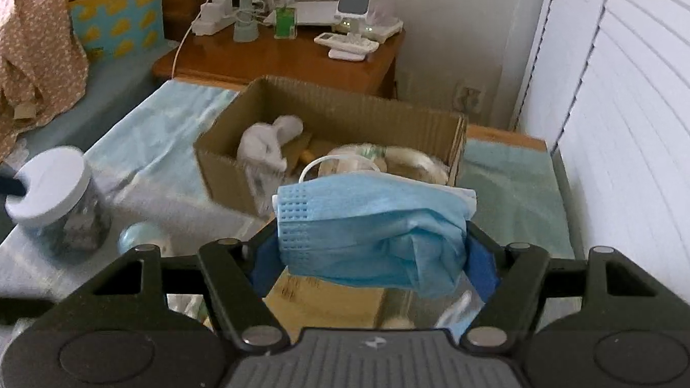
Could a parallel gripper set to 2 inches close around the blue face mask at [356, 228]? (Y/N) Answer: Y
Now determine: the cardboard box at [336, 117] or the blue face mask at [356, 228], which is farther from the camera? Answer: cardboard box
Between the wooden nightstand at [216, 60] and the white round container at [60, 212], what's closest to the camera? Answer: white round container
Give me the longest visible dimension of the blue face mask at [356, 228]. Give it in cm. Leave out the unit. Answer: 6.0
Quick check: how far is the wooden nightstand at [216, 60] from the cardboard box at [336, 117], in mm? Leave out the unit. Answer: 459
